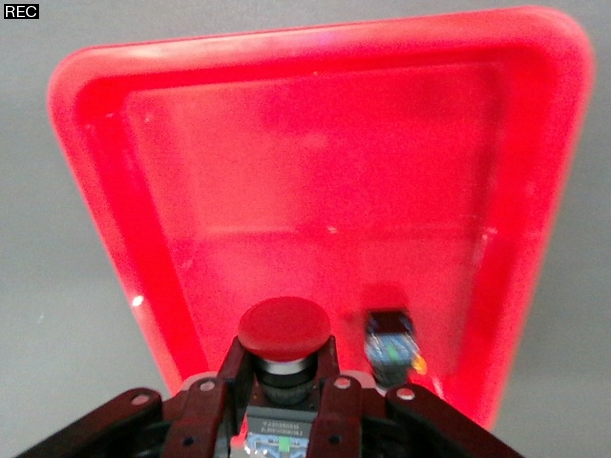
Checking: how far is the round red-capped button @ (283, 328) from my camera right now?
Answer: ~15.3cm
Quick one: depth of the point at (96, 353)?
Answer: ~32.9cm
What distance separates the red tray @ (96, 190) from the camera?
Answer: ~21.7cm
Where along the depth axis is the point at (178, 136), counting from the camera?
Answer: ~22.1cm
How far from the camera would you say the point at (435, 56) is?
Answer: ~18.1cm
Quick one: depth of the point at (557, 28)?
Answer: ~16.1cm
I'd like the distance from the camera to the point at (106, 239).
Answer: ~23.4cm
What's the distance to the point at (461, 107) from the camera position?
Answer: ~20.2cm
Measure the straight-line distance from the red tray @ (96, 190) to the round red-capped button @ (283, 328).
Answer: ~14.7cm
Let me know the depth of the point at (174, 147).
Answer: ~22.5cm
